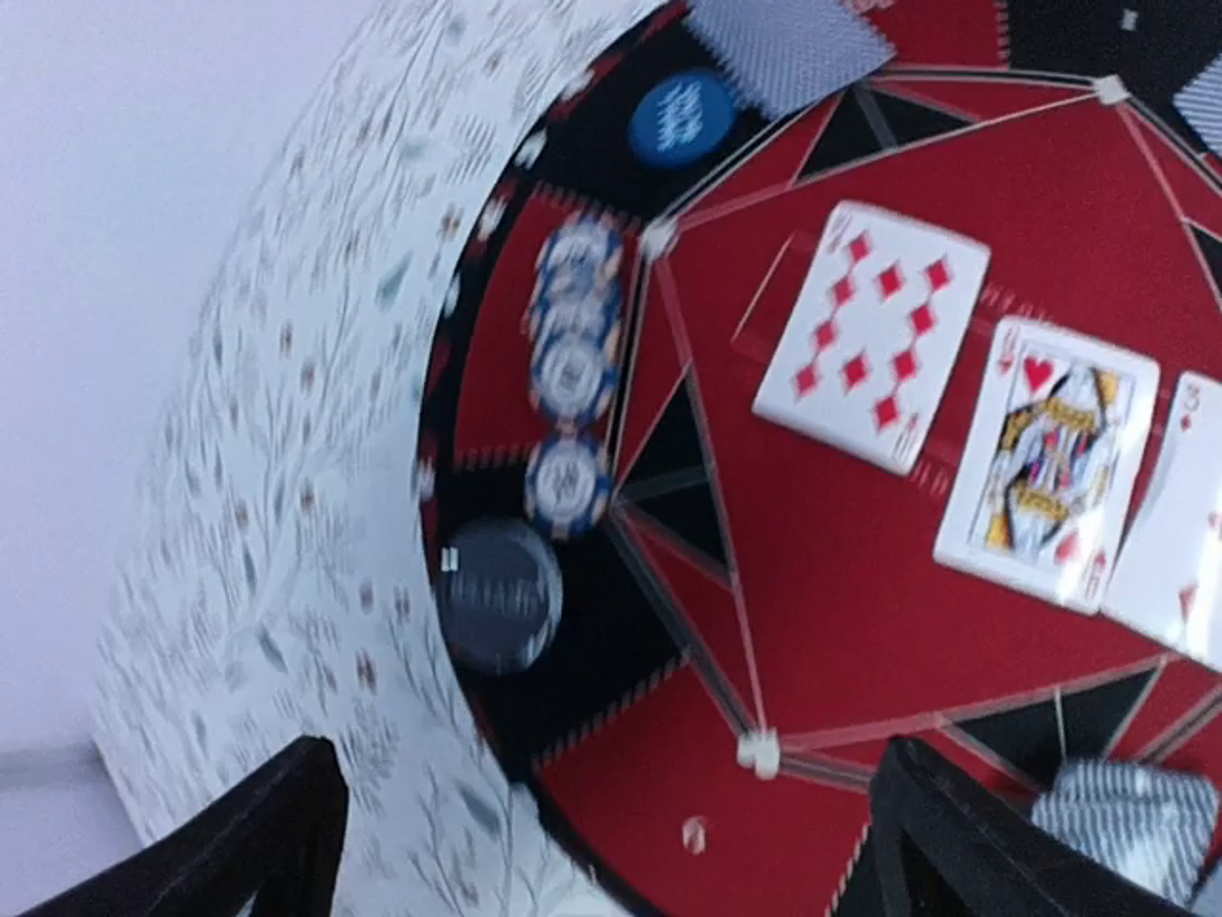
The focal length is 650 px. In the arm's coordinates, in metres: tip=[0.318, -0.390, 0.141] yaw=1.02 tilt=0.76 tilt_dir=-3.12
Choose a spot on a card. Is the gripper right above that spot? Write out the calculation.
Card: pixel (1041, 491)
Where the gripper would land: (788, 658)
Offset right in the image: about 0.089 m
Offset up in the image: about 0.051 m
Image right, in the arm's axes = (cos(yaw), sin(yaw)) = (cos(1.02), sin(1.02)) = (0.523, 0.852)
Image up, in the arm's axes = (-sin(yaw), cos(yaw)) = (-0.852, 0.523)
Move = offset right * image right + offset up * image up = 0.089 * (0.523, 0.852) + 0.051 * (-0.852, 0.523) = (0.003, 0.103) m
Goal = tip + move = (0.318, -0.390) + (0.003, 0.103) = (0.321, -0.287) m
Distance to move = sqrt(0.003^2 + 0.103^2) = 0.103 m
Lined up (within 0.02 m)? 0.103 >= 0.02, so no
